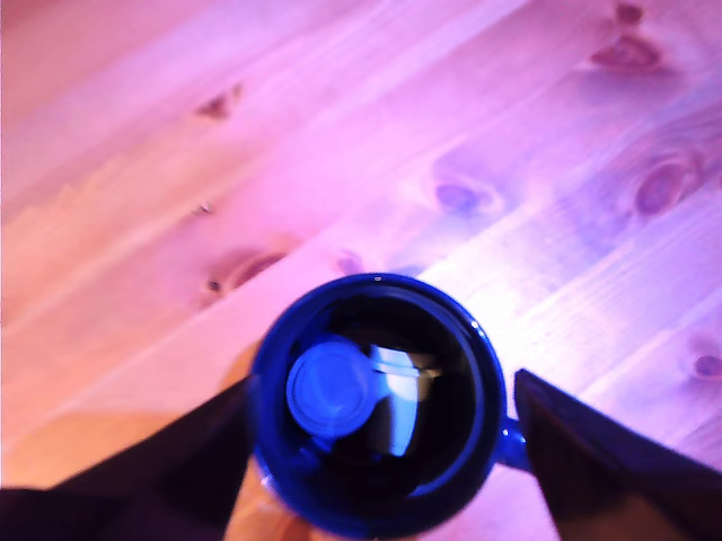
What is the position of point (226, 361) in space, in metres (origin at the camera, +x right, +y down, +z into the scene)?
(-0.063, 0.043, 0.242)

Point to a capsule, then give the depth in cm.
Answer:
[329, 390], 19.3 cm

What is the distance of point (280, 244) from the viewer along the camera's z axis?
0.834 ft

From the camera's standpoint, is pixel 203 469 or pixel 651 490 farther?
pixel 203 469

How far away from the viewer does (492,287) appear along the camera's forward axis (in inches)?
9.96

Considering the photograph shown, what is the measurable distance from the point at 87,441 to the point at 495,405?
7.28 inches

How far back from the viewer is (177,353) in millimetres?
242

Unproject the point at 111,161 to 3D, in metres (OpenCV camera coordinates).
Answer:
(-0.125, -0.055, 0.260)

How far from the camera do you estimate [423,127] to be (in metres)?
0.269

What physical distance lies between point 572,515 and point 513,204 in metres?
0.185

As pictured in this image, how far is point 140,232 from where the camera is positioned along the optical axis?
253 mm

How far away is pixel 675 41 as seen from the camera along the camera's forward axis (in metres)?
0.285

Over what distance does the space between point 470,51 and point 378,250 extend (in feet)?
0.404

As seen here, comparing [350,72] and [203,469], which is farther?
[350,72]

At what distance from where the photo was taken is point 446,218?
26.0cm

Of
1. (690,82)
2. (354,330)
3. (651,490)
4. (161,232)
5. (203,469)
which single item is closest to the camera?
(651,490)

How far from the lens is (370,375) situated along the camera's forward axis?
0.198 metres

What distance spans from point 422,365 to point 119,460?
131 mm
